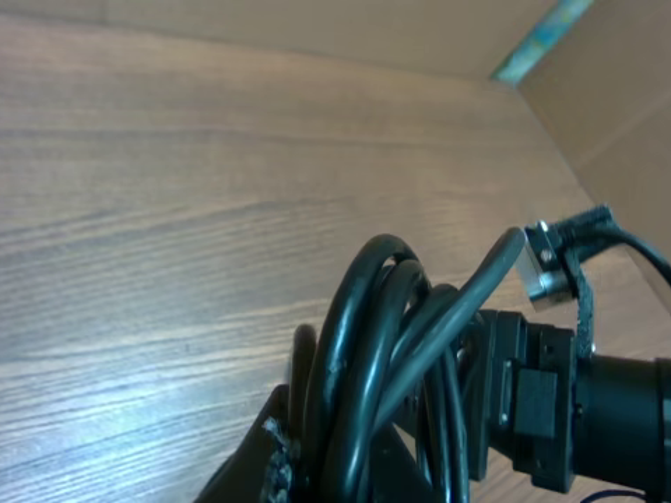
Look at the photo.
The spot at pixel column 340, row 261 sits deeper in the scene than the spot at pixel column 200, row 452, by 15 cm.
The camera sees the spot at pixel column 618, row 66 at a depth of 74 cm.
The spot at pixel column 83, row 139 sits 43 cm from the camera.
Checking the spot at pixel column 127, row 410 against the spot at pixel column 178, row 273, the farther from the camera turns out to be the spot at pixel column 178, row 273.
Seen from the camera, the spot at pixel column 55, row 245 lies at a depth of 37 cm.
